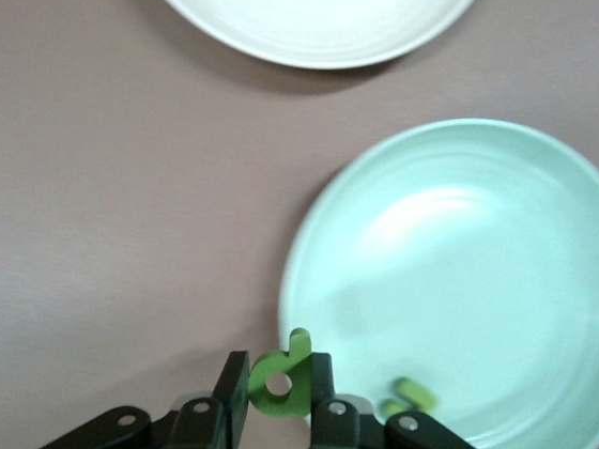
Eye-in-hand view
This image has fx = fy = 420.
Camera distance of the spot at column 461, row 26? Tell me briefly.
Roughly 0.23 m.
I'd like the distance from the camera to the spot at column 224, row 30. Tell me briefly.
It's 0.20 m away.
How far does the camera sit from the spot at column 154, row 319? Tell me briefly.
0.21 m.
